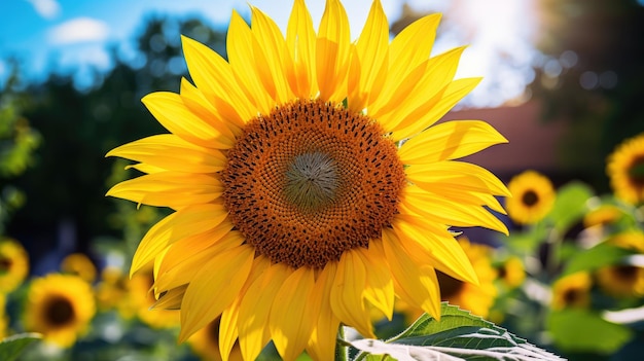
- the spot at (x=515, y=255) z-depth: 264.5 centimeters
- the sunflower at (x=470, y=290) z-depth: 228.2 centimeters
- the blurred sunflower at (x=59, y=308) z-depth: 270.5 centimeters
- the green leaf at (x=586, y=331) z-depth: 201.9 centimeters
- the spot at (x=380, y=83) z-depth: 130.5 centimeters
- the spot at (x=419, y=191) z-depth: 130.5 centimeters
